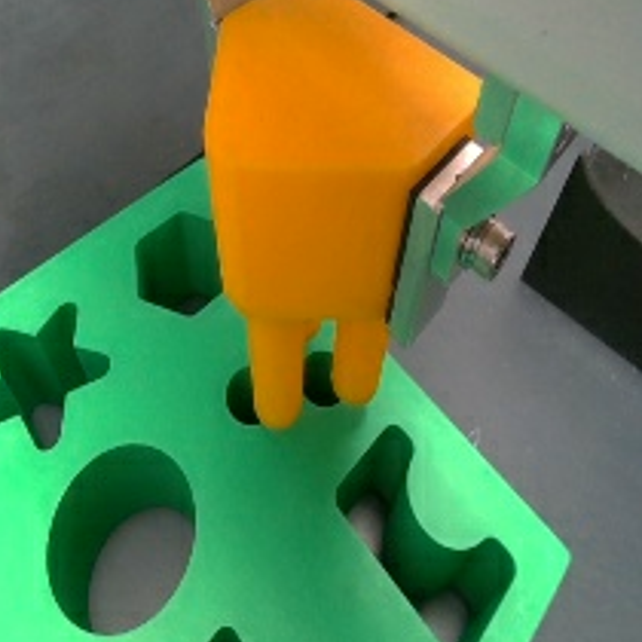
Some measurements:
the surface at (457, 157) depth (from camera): 10.8 cm
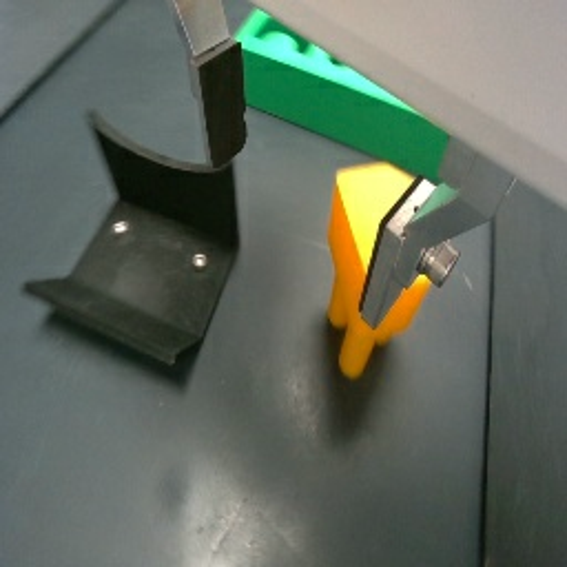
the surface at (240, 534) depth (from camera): 20.9 cm
